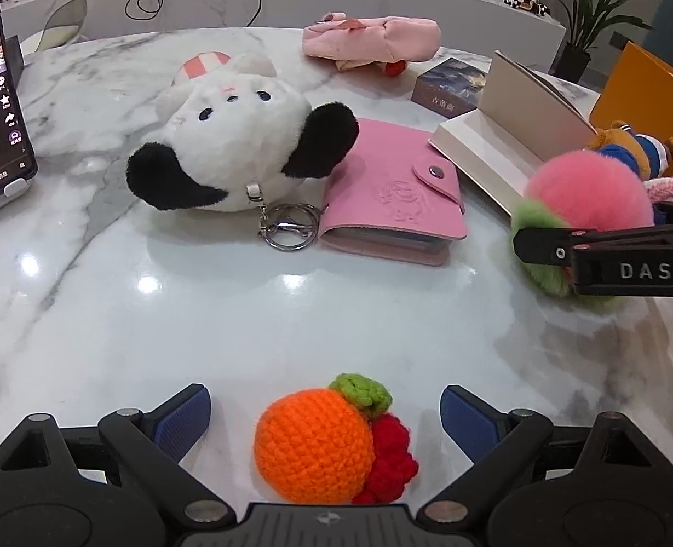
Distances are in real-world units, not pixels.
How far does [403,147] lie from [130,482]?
22.8cm

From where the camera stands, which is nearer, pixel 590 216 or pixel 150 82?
pixel 590 216

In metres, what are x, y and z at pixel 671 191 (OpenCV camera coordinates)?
(0.218, -0.057, 0.196)

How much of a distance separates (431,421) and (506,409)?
0.04 metres

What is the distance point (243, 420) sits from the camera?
0.504 ft

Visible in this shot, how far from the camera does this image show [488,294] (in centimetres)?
21.1

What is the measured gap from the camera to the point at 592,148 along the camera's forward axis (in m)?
0.27

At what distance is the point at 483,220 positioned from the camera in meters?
0.25

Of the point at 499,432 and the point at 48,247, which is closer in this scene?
the point at 499,432

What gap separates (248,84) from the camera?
17.8 centimetres

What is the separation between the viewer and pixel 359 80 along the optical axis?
34.0 cm

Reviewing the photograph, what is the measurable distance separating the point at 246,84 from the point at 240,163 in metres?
0.04

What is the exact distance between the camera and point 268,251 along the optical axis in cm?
20.7

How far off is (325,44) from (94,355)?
0.30 m

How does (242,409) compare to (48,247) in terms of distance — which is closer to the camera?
(242,409)

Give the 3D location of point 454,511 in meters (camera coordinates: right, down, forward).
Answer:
(0.021, 0.040, 0.060)

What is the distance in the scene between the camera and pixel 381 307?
0.644 ft
